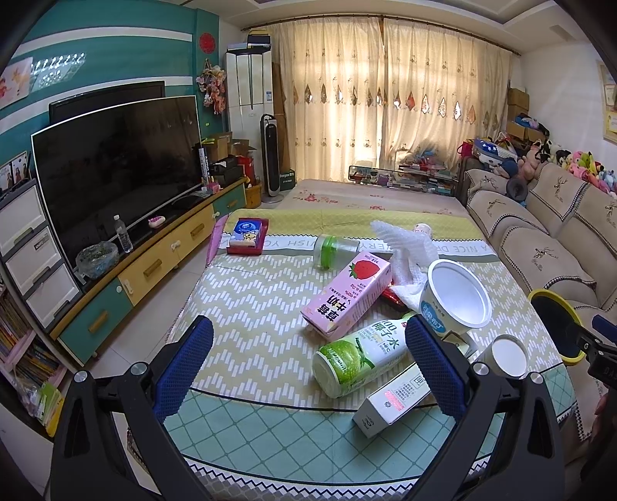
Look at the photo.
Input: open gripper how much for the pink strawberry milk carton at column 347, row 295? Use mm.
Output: About 59 mm.
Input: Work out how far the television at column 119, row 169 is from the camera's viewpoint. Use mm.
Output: It's 1111 mm away.
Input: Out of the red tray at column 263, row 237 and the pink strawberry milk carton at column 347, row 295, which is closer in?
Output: The pink strawberry milk carton is closer to the camera.
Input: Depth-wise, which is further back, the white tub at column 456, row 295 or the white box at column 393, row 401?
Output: I think the white tub.
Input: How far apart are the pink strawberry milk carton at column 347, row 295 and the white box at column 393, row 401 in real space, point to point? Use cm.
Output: ~14.6 cm
